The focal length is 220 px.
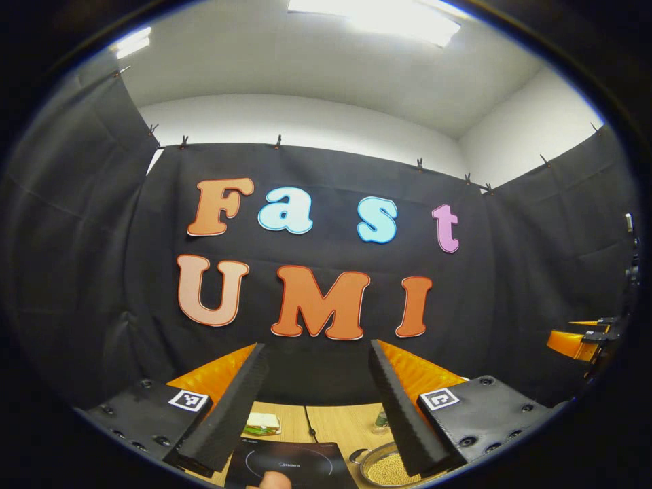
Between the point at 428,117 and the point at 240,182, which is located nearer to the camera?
the point at 240,182

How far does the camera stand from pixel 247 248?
0.80m

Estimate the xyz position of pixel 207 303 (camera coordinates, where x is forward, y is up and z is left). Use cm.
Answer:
(72.4, -26.3, 45.7)

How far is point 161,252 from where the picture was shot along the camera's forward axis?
740mm

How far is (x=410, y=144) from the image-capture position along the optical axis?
2.22m

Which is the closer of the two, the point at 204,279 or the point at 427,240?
the point at 204,279

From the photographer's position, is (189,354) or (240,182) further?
(240,182)

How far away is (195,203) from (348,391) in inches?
44.81

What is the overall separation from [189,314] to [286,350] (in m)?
0.42

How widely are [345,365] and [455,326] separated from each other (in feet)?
1.58

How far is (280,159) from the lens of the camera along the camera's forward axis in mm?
994

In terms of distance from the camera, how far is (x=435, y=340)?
718 mm

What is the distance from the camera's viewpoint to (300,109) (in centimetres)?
214.8

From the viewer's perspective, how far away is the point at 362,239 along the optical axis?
853mm

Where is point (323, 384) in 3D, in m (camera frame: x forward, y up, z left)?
(0.696, -0.628, -0.002)

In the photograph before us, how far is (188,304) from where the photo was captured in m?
0.71

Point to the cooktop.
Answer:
(290, 466)

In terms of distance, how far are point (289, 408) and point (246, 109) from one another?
10.106 feet
